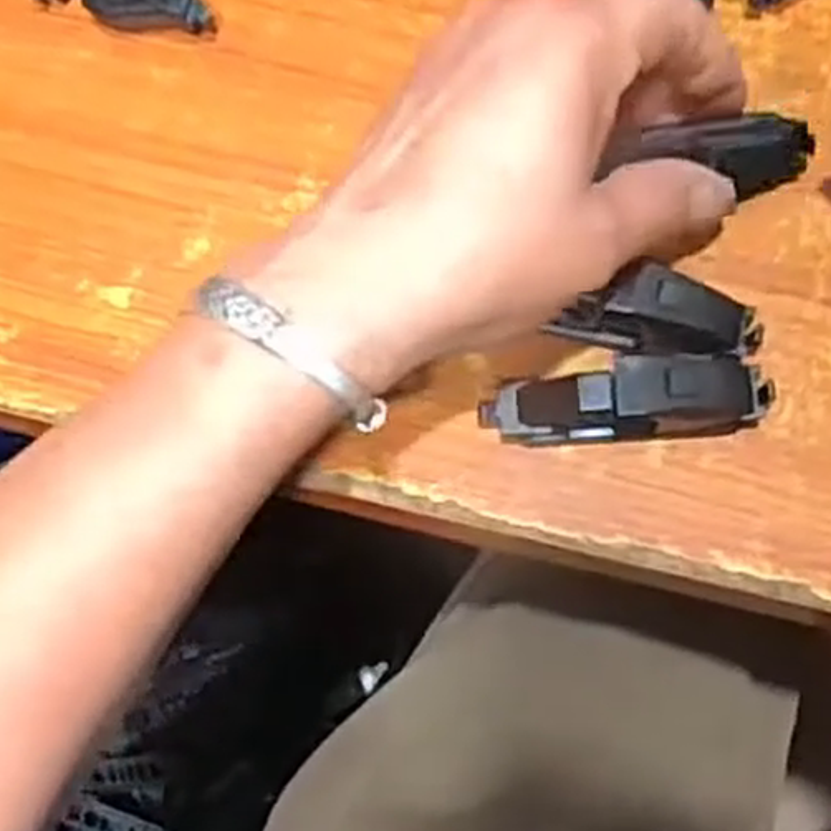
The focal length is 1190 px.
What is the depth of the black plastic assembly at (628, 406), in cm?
33.9
